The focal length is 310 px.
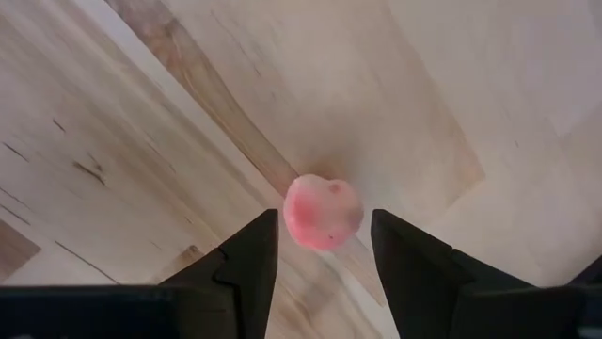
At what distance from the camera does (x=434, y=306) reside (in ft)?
0.218

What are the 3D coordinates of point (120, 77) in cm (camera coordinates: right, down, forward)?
(-7.1, -3.7, 11.8)

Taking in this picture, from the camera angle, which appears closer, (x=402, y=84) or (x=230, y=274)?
(x=230, y=274)

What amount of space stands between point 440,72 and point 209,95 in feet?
0.346

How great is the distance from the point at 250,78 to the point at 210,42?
0.067ft

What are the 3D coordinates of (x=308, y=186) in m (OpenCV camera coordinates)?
(0.002, 0.006, 0.124)

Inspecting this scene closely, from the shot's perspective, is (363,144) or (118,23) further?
(363,144)

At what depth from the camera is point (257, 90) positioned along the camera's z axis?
0.128 m

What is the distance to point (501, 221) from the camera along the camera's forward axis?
17.2 cm

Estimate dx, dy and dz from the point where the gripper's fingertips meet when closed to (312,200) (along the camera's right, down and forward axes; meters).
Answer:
(-0.006, -0.008, 0.012)

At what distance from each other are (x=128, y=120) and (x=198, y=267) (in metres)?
0.085

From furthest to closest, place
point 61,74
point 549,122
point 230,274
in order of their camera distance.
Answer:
point 549,122 → point 61,74 → point 230,274

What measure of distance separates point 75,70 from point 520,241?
0.781 ft

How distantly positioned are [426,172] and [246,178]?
8.9 cm

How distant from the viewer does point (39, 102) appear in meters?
0.115

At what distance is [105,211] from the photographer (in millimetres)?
128

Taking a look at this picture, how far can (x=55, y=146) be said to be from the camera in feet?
0.390

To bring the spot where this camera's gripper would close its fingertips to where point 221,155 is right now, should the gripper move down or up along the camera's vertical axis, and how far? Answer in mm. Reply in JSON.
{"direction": "up", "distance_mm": 26}

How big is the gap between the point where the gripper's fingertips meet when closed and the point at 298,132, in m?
0.047

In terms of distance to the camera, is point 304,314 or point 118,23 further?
point 304,314

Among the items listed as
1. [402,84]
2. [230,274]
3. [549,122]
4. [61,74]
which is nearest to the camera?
[230,274]

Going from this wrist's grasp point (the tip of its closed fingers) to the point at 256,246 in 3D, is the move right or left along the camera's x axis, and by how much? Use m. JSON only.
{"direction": "left", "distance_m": 0.022}

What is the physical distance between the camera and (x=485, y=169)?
16.0cm

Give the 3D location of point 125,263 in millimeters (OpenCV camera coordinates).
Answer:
(-79, 41, 135)

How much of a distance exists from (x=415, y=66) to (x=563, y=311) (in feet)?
0.401

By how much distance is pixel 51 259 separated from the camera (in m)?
0.129

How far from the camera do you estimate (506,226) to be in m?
0.174
